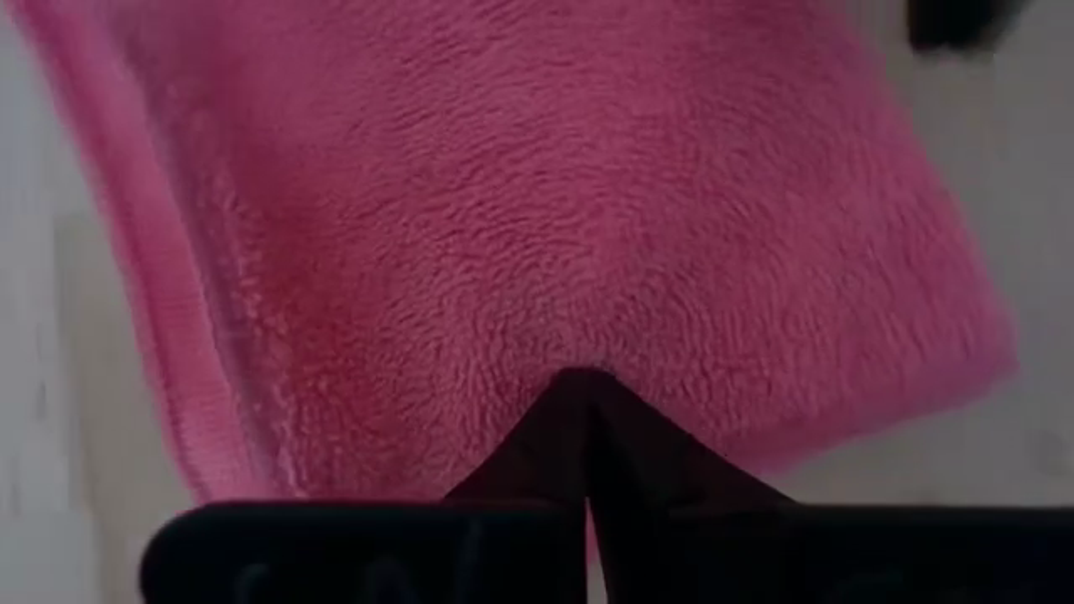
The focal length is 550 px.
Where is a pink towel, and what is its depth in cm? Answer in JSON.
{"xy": [453, 198], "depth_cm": 11.8}
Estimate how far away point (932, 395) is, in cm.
10.8
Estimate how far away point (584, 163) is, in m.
0.12
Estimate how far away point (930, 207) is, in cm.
10.9
